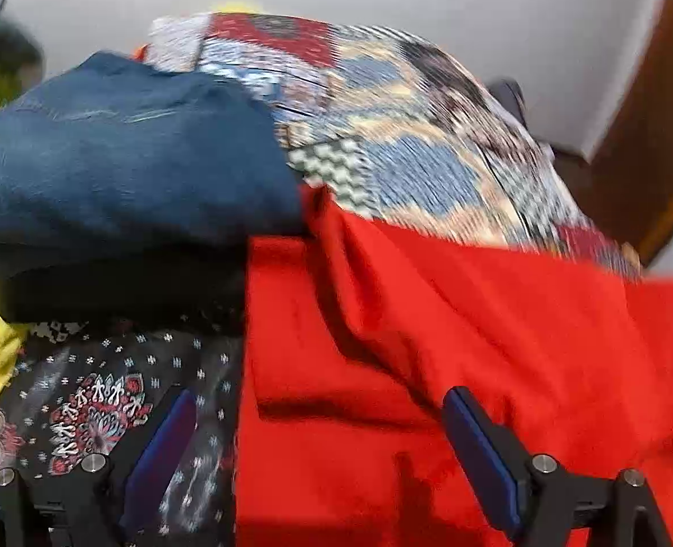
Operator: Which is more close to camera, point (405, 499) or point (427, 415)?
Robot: point (405, 499)
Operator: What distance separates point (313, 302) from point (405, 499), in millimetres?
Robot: approximately 119 mm
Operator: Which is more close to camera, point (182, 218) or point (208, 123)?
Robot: point (182, 218)
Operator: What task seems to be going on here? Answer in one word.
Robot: Folding
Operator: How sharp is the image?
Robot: The image is somewhat blurry, especially toward the top and right.
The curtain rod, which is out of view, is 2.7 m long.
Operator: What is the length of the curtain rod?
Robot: 2.7 m
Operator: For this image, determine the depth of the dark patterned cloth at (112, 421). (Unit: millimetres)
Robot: approximately 172 mm
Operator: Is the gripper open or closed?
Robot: The gripper is open, with a wide gap between its two fingers.
